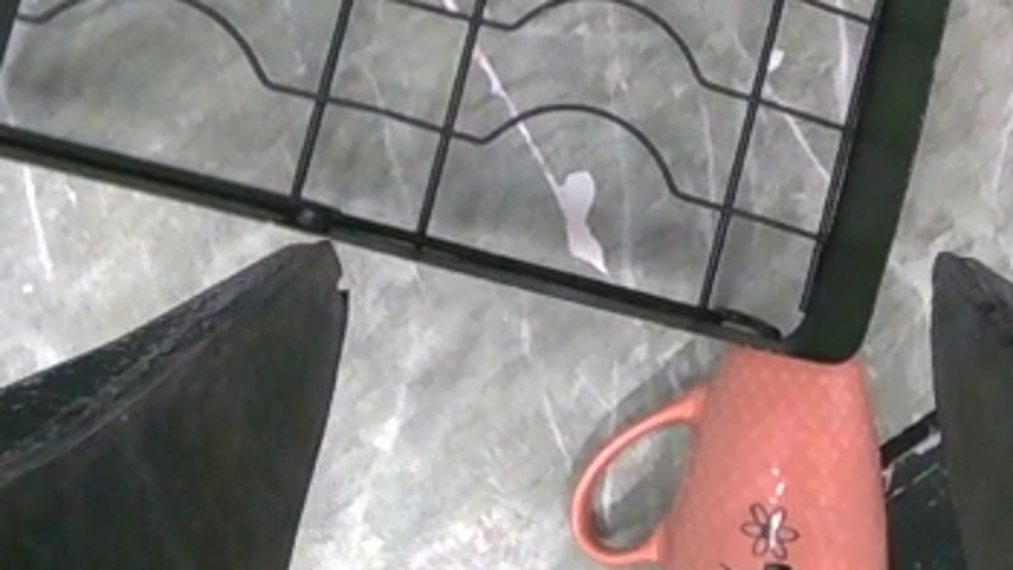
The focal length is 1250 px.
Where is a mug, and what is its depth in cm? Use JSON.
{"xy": [765, 545], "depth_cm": 35.3}
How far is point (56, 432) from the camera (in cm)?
8.7
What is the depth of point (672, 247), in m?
0.411
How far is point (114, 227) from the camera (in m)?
0.367
